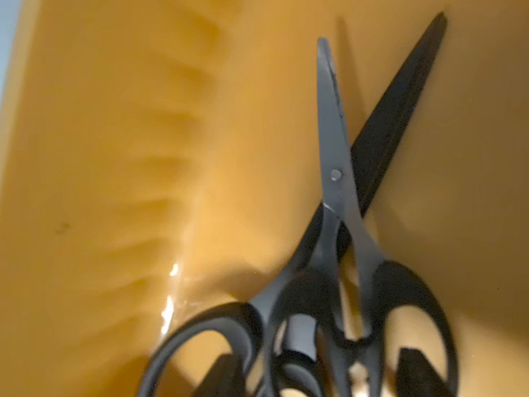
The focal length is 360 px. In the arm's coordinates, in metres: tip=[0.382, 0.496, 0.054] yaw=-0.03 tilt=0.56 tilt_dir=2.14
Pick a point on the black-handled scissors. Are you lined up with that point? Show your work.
Black-handled scissors: at (238, 321)
Going straight down, the gripper lands at: (328, 332)
Gap right in the picture ≈ -0.031 m
Gap up in the picture ≈ -0.001 m
Picture right, in the arm's axes = (cos(yaw), sin(yaw)) = (cos(-0.03), sin(-0.03)) = (1.000, -0.030)
Picture up, in the arm's axes = (-sin(yaw), cos(yaw)) = (0.030, 1.000)
Move = gap right × picture right + gap up × picture up = -0.031 × (1.000, -0.030) + (-0.001) × (0.030, 1.000) = (-0.031, 0.000) m
Goal = tip + move = (0.382, 0.496) + (-0.031, 0.000) = (0.351, 0.496) m
Length of the move = √((-0.031)² + 0.000²) = 0.031 m
Lined up (within 0.02 m)? 0.031 ≥ 0.02, so no
